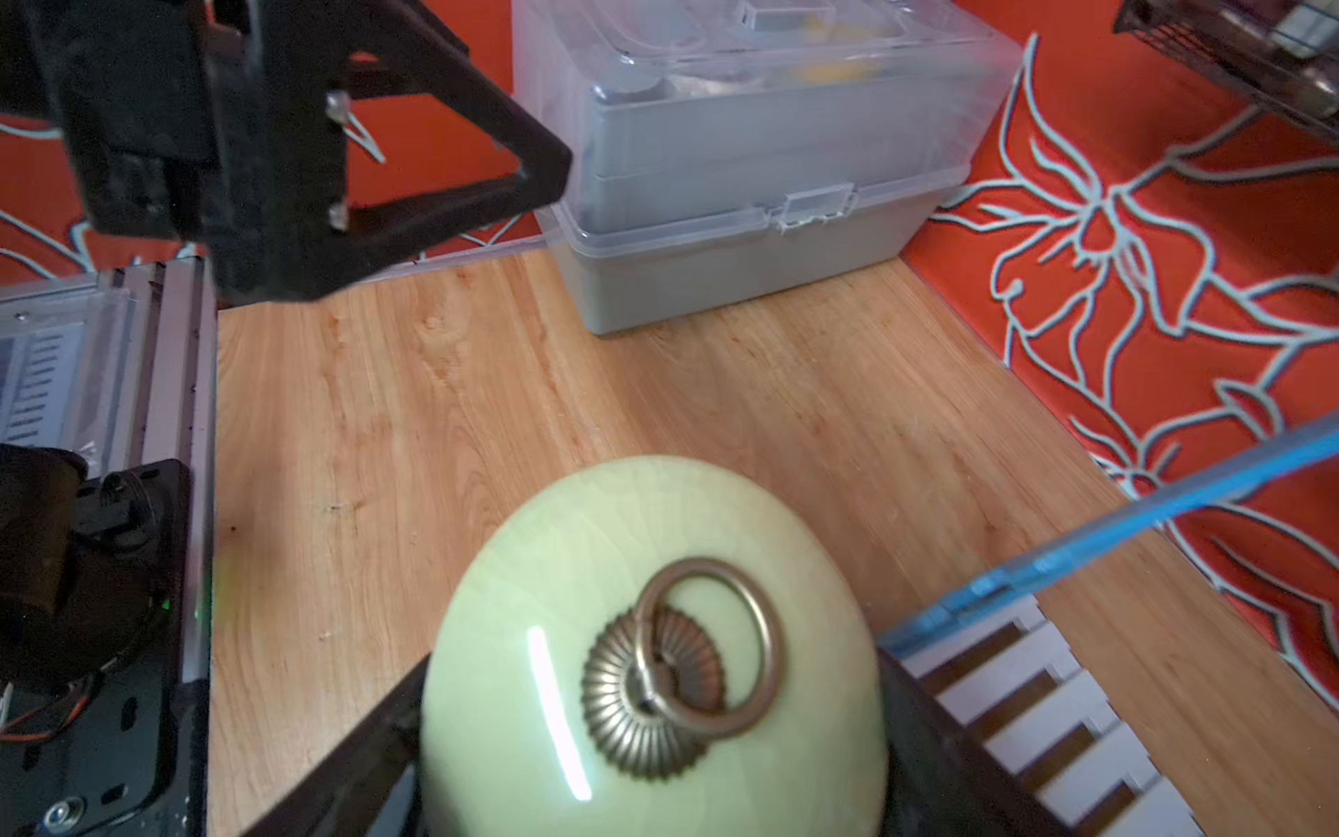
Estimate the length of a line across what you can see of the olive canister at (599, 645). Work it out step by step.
Real size ≈ 7.3 cm
Edges: (436, 645), (873, 645)
Size in the image = 873 − 436 = 437 px
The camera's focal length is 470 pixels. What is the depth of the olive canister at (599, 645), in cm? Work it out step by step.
Depth = focal length × real size ÷ size in the image = 470 × 7.3 ÷ 437 = 7.9 cm
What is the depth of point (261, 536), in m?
0.323
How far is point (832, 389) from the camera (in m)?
0.460
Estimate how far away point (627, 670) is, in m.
0.064
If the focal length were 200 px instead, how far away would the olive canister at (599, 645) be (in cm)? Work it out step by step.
Depth = focal length × real size ÷ size in the image = 200 × 7.3 ÷ 437 = 3.3 cm
